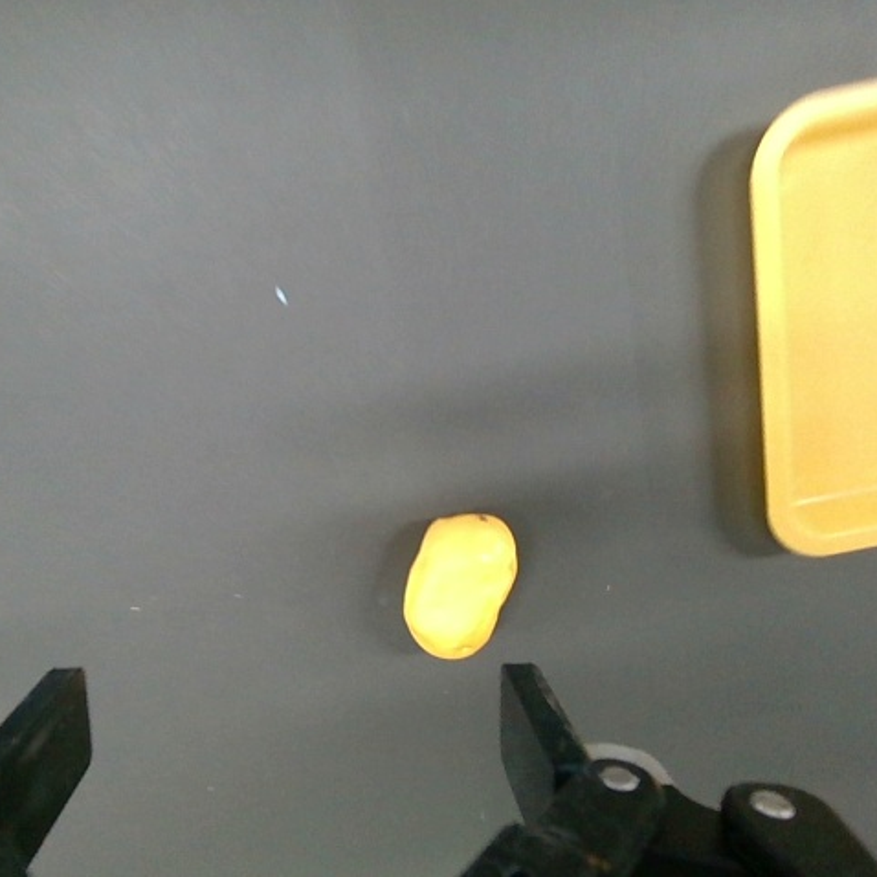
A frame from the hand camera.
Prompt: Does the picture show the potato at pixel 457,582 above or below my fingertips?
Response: Above.

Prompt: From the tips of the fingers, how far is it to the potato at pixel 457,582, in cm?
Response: 26.3 cm.

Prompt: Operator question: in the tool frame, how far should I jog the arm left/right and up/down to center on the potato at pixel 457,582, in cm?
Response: Right by 7.8 cm, down by 4.0 cm.

